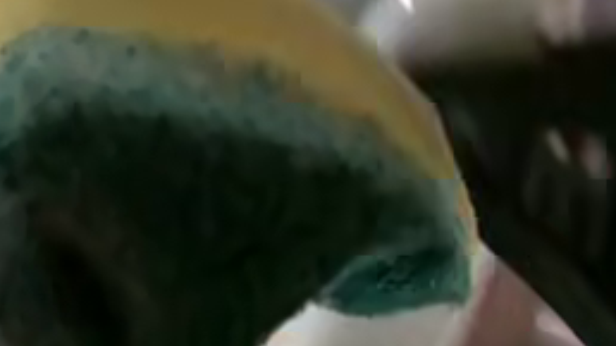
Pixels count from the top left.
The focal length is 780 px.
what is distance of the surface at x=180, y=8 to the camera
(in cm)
9.1 centimetres

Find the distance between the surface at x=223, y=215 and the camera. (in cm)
8.7 centimetres

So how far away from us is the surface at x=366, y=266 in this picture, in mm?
97 millimetres

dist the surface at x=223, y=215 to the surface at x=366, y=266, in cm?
1.9 centimetres

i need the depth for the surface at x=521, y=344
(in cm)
22.7 centimetres

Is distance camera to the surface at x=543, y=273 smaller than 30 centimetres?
Yep

